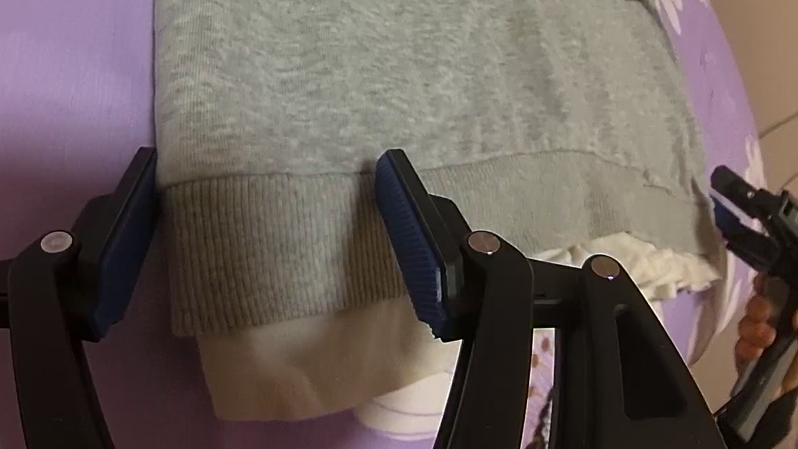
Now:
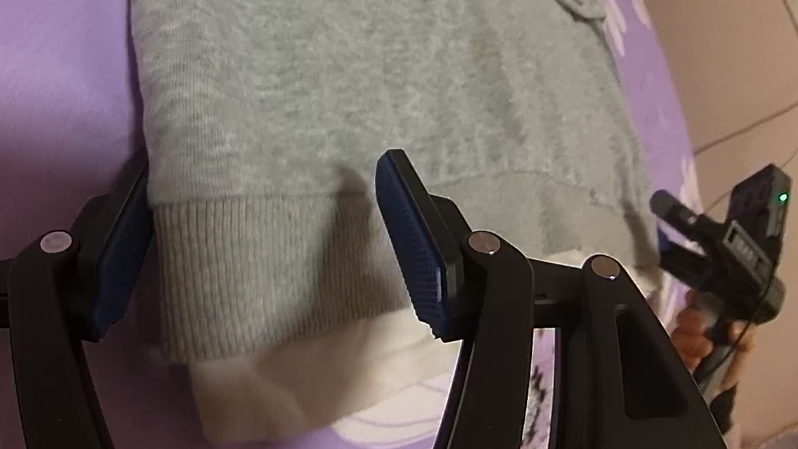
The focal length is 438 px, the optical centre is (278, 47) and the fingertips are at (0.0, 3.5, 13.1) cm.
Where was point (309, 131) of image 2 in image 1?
[331, 110]
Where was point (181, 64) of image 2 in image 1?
[189, 55]
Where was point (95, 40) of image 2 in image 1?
[119, 39]
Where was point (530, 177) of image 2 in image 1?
[574, 156]
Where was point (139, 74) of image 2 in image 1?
[155, 67]
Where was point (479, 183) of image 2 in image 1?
[516, 162]
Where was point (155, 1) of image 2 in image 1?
out of view
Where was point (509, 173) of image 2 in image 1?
[549, 151]
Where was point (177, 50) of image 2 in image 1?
[187, 42]
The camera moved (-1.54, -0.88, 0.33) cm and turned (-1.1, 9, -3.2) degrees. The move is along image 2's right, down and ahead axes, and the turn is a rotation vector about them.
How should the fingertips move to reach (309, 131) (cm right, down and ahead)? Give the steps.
In image 1: (331, 110)
Lens distortion: small
With the camera's turn undone = (331, 110) rotated by (1.1, -9, 3.2) degrees = (259, 102)
Disparity in x = 259 - 309 = -50 px
Pixels from centre = 259 - 278 = -19 px
Depth = (focal length · move right - pixels from centre · move ahead) / disparity = (438 · (-1.54) - (-19) · 0.33) / (-50) = (-674.52 - (-6.27)) / (-50) = -668.25 / (-50) = 13.4 cm
Right of the camera = (x - centre x) · depth / focal length = (309 - 278) · 13.4 / 438 = 0.9 cm
Down from the camera = (y - centre y) · depth / focal length = (131 - 47) · 13.4 / 438 = 2.6 cm
Offset = (right, down, depth) - fingertips = (0.9, 2.6, 13.4) - (0.0, 3.5, 13.1) = (0.9, -0.9, 0.3) cm
If I closed now, would that point be between the fingertips? maybe
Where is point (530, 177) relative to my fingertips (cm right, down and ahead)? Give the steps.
In image 1: (574, 156)
Lens distortion: too large to triangulate
Depth by eye ≈ 17.3 cm
Right of the camera ≈ 11.8 cm
Down from the camera ≈ 6.1 cm
Offset = (right, down, depth) - fingertips = (11.8, 6.1, 17.3) - (0.0, 3.5, 13.1) = (11.8, 2.6, 4.2) cm
If I closed now, would that point be between the fingertips? no
